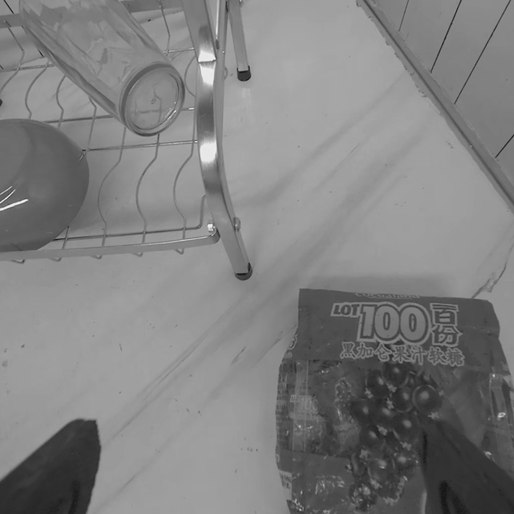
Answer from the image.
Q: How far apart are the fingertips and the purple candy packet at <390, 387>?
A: 5.3 inches
